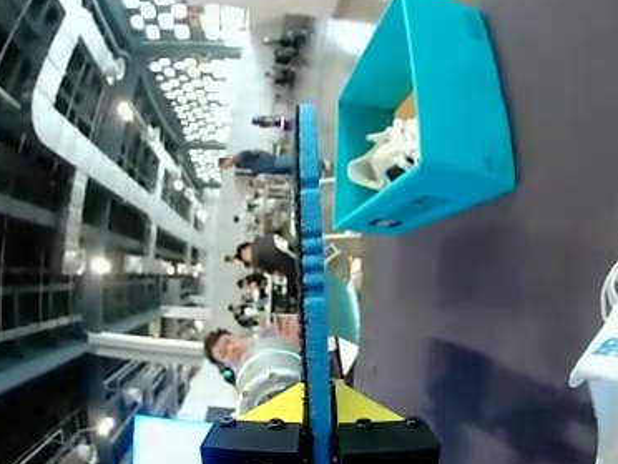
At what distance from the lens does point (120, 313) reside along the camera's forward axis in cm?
665.1

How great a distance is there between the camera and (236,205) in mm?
7179

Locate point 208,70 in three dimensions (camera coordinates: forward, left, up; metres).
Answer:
(6.613, 2.123, 3.413)

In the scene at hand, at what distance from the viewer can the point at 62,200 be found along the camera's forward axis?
4.821 meters

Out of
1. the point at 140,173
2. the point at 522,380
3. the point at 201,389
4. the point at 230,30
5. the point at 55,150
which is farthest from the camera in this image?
the point at 140,173

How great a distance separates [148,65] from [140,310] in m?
5.422

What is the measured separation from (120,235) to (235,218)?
2.465 m

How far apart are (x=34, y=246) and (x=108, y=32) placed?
4054mm

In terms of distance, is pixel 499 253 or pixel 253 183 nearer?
pixel 499 253

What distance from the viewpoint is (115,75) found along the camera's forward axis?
5.480m

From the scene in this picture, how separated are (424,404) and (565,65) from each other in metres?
0.550

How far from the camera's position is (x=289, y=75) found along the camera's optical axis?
21.294ft

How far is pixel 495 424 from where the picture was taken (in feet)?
1.115

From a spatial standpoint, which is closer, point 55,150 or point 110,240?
point 55,150

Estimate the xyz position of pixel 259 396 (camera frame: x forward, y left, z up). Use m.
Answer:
(0.300, 0.047, -0.154)

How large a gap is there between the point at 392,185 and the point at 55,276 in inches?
253.68

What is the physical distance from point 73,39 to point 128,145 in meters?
2.944

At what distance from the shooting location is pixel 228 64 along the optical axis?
654.0 centimetres

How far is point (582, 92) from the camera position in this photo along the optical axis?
0.256 meters

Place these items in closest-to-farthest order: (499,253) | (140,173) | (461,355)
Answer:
(499,253) → (461,355) → (140,173)

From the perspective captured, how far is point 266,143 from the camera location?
6.975m

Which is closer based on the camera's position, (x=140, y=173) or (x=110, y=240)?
(x=110, y=240)

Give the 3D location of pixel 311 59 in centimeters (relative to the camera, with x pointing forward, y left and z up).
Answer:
(586.4, -2.3, 317.4)
